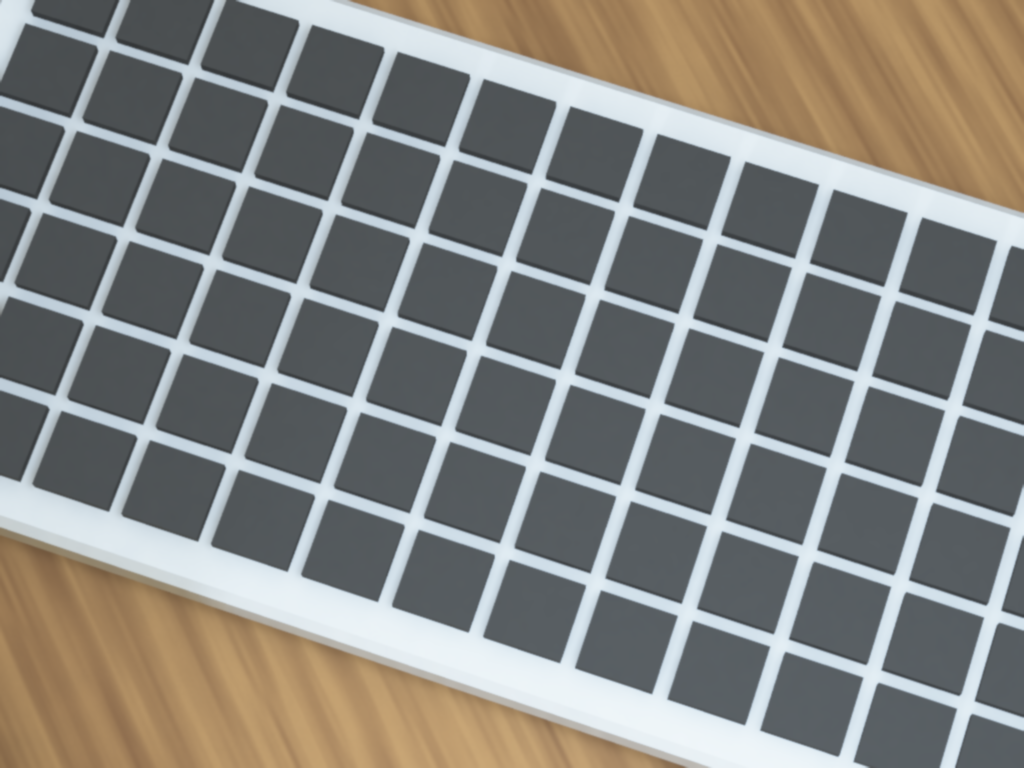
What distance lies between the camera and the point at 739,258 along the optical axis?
0.542 m

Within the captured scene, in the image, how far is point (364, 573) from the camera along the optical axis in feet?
1.718

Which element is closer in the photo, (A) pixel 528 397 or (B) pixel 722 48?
(A) pixel 528 397

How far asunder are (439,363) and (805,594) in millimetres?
87

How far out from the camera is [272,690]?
21.04 inches

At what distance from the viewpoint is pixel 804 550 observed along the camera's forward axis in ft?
1.732

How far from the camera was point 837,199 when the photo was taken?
545 mm

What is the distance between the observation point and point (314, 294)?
543 mm

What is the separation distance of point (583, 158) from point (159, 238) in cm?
8.9

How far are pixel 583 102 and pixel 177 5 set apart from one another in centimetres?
8.8

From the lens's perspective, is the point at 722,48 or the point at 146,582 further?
the point at 722,48

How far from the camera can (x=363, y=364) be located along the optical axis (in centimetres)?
53.7

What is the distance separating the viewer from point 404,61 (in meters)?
0.554

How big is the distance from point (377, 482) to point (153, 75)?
0.100 m

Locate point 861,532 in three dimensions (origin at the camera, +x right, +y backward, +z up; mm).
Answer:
(69, -526, -29)

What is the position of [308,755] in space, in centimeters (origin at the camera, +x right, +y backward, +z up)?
(-4.1, -53.1, -7.4)
